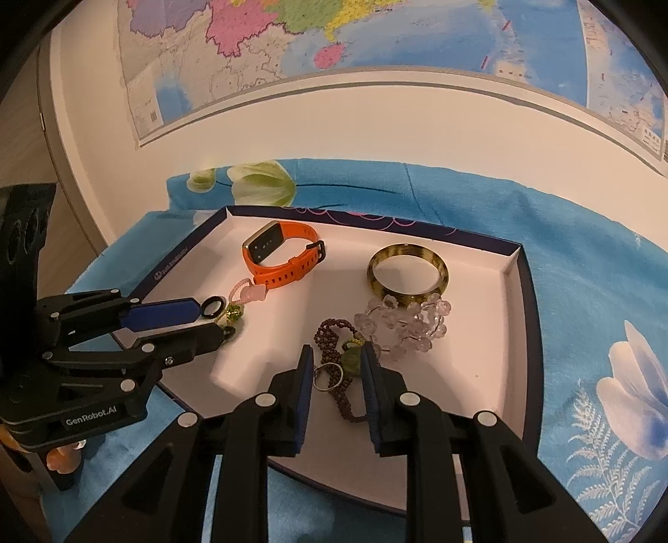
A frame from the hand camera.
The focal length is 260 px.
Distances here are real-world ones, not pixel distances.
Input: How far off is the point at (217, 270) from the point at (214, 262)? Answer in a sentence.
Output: The vector from the point at (214, 262) to the point at (217, 270) has a length of 0.016 m.
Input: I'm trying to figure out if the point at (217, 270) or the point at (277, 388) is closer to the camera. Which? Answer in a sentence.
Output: Comparing the point at (217, 270) and the point at (277, 388), the smaller distance from the camera belongs to the point at (277, 388).
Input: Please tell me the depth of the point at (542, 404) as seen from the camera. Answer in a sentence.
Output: The point at (542, 404) appears at a camera distance of 0.080 m.
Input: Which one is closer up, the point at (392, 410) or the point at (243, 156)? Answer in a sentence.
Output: Comparing the point at (392, 410) and the point at (243, 156), the smaller distance from the camera belongs to the point at (392, 410).
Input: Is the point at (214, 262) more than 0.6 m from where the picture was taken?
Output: no
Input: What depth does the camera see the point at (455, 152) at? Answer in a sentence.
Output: The camera is separated from the point at (455, 152) by 0.219 m.
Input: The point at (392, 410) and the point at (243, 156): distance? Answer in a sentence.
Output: The straight-line distance between the point at (392, 410) and the point at (243, 156) is 0.382 m.
